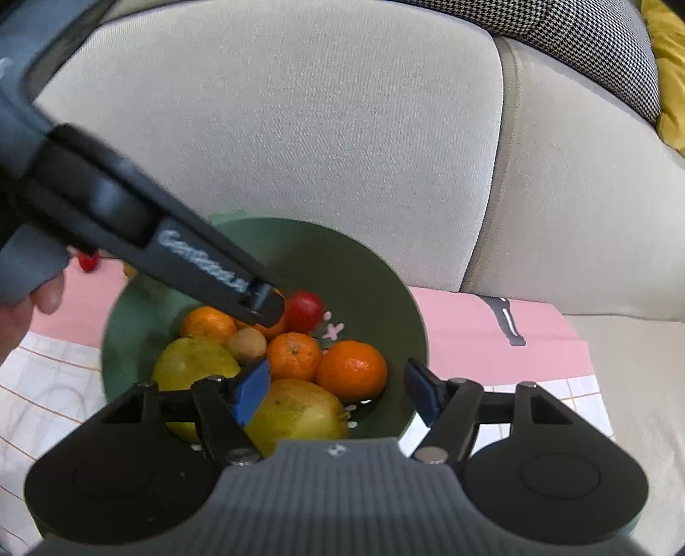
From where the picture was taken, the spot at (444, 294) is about 33.1 cm away.
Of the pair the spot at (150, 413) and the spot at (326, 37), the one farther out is the spot at (326, 37).
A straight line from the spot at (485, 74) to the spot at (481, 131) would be 6.2 cm long.
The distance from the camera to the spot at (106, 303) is 23.3 cm.
